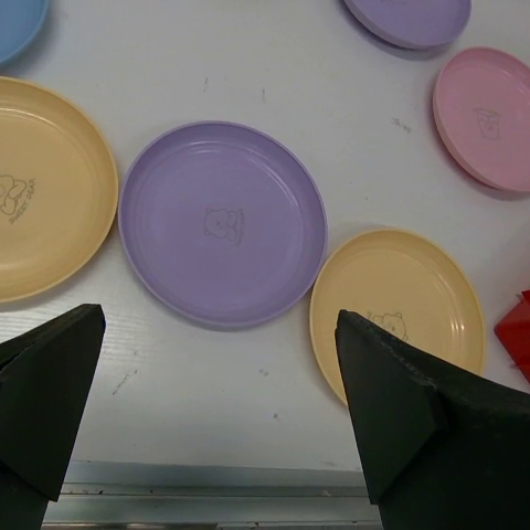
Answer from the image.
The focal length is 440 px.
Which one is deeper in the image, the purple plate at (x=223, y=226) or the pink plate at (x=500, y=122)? pink plate
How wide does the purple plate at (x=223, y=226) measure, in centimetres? 20.2
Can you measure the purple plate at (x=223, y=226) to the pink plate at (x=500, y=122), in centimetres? 41.1
